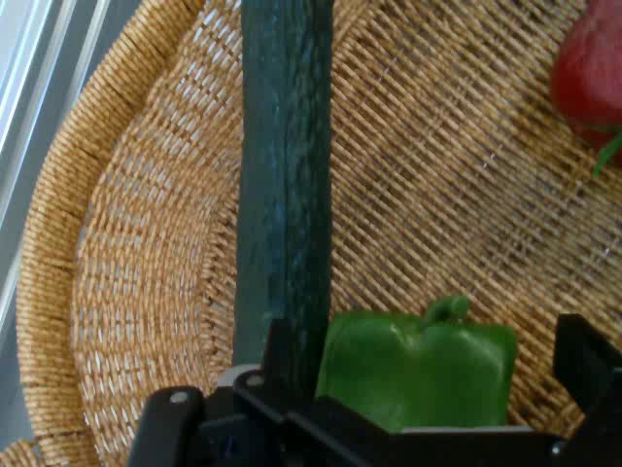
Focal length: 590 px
1. In the actual world, point (x=457, y=231) is how far from point (x=529, y=84)? I need it in centimetres. No need to be exact. Write numbers in words.
seven centimetres
2. In the actual world, point (x=410, y=90) is how far from point (x=446, y=40)? I need it in centimetres. No need to be exact. Write numbers in words.
three centimetres
3. In the actual world, point (x=318, y=30) is how far from point (x=62, y=65)? I need it in centimetres. No need to be exact. Write numbers in words.
twenty-eight centimetres
4. Say the depth of point (x=318, y=30). I need it in centimetres. No need to be exact. Write numbers in words.
twenty-two centimetres
5. Point (x=68, y=213) is how far from the camera? I need it in centimetres. No need to be exact. Write numbers in words.
twenty-five centimetres
6. Say the depth of point (x=446, y=40). I need it in centimetres. No need to be exact. Write numbers in words.
twenty-six centimetres
7. Distance of point (x=457, y=231) from the lens? I need it in centimetres. No need to be exact. Write numbers in words.
twenty-five centimetres
8. How far back from the lens is point (x=410, y=90)? I need it in centimetres. No need to be exact. Write numbers in words.
twenty-six centimetres
